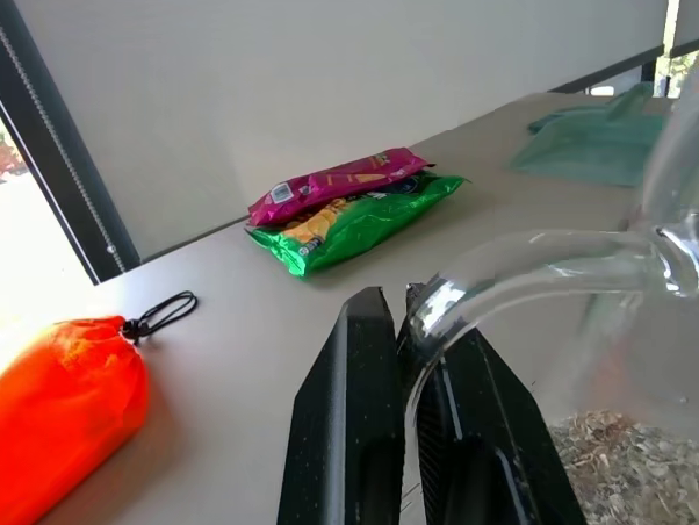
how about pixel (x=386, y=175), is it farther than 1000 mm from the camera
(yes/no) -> No
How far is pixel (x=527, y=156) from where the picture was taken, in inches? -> Around 21.5 in
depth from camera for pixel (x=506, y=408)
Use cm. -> Around 6.4 cm
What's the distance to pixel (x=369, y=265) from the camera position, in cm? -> Around 41.1 cm
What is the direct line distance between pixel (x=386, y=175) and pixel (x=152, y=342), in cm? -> Around 29.1 cm
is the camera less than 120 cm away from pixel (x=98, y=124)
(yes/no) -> Yes
